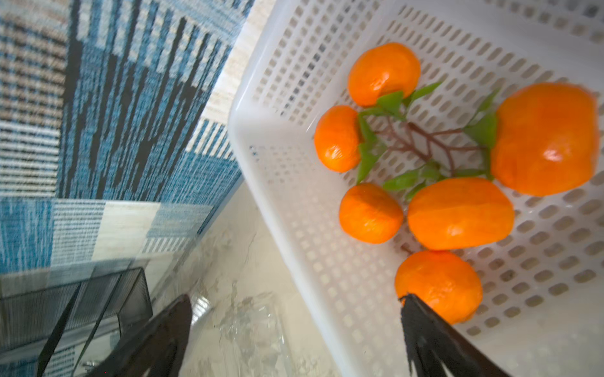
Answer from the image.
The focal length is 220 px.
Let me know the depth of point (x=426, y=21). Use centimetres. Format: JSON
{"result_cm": 21.8}
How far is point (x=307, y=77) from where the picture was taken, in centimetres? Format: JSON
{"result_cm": 26.7}
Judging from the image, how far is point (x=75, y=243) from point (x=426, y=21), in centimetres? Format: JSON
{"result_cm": 66.2}
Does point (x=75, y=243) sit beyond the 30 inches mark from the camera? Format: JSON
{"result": false}
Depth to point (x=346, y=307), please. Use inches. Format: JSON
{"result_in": 6.6}
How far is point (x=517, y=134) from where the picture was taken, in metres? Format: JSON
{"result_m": 0.132}
